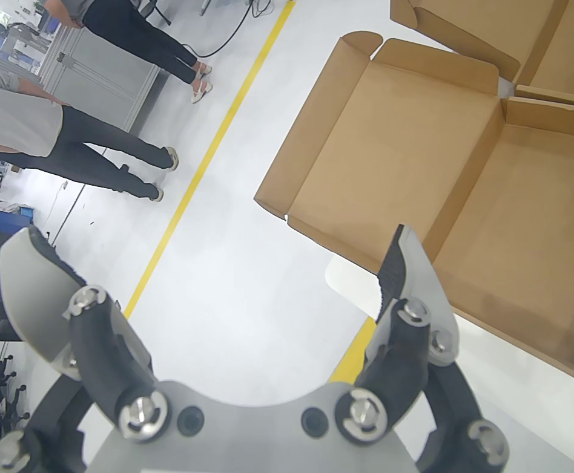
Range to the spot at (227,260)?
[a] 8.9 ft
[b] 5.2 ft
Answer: b
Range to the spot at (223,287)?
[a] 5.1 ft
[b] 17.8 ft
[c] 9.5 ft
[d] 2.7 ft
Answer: a
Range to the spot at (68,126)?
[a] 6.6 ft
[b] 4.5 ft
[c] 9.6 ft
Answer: b
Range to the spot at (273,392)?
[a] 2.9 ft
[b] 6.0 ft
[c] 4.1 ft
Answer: c
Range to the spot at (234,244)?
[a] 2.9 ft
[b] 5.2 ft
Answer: b
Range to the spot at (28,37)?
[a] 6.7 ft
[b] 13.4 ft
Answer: a
